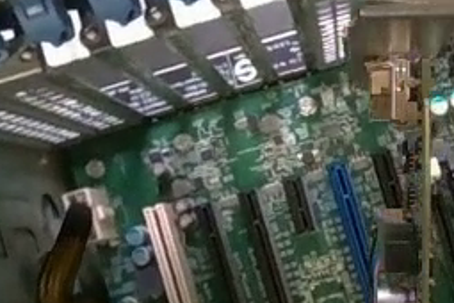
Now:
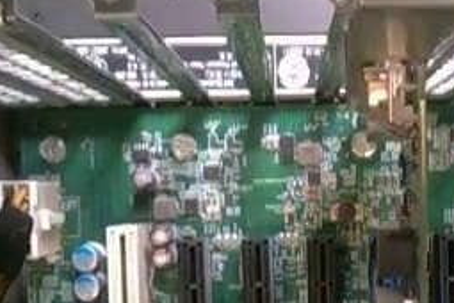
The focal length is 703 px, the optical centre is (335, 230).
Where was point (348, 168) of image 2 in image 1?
[300, 126]
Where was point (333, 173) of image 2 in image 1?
[291, 133]
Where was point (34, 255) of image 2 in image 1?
[99, 238]
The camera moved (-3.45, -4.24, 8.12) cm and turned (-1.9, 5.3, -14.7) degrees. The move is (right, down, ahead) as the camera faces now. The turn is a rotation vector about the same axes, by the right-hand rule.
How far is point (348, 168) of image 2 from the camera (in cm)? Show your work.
Match in image 1: (300, 126)
Lens distortion: small
With the camera's turn undone = (300, 126) rotated by (1.9, -5.3, 14.7) degrees = (266, 88)
Parallax in x = 266 - 348 = -82 px
Pixels from centre = 266 - 335 = -69 px
Depth = (focal length × move right - pixels from centre × move ahead) / parallax = (703 × (-3.45) - (-69) × 8.12) / (-82) = (-2425.35 - (-560.28)) / (-82) = -1865.07 / (-82) = 22.7 cm
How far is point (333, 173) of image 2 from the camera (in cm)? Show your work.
Match in image 1: (291, 133)
Lens distortion: small
With the camera's turn undone = (291, 133) rotated by (1.9, -5.3, 14.7) degrees = (255, 92)
Parallax in y = 92 - 173 = -81 px
Pixels from centre = 92 - 230 = -138 px
Depth = (focal length × move down - pixels from centre × move ahead) / parallax = (703 × (-4.24) - (-138) × 8.12) / (-81) = (-2980.72 - (-1120.56)) / (-81) = -1860.16 / (-81) = 23.0 cm
